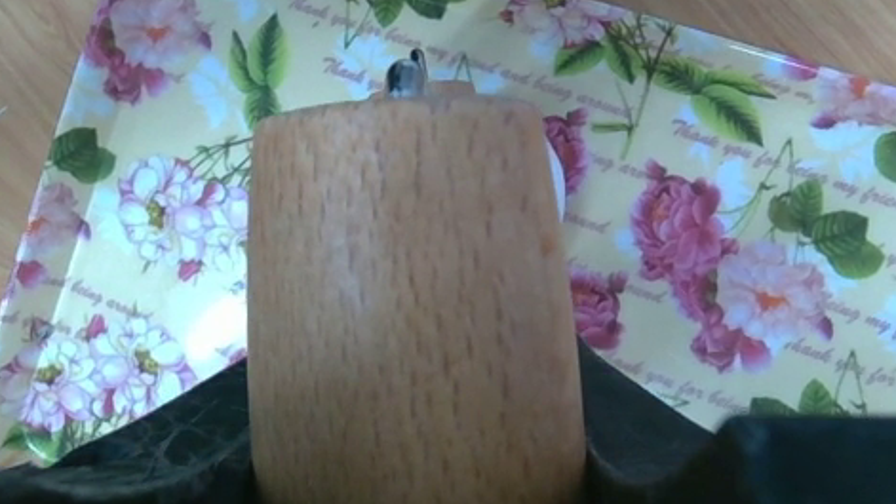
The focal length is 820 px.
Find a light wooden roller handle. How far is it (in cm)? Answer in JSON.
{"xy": [417, 392], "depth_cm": 7.6}
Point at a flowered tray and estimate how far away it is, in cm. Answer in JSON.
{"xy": [798, 202], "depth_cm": 25.1}
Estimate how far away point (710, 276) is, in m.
0.254
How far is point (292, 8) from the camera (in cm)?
27.9
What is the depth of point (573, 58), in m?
0.264
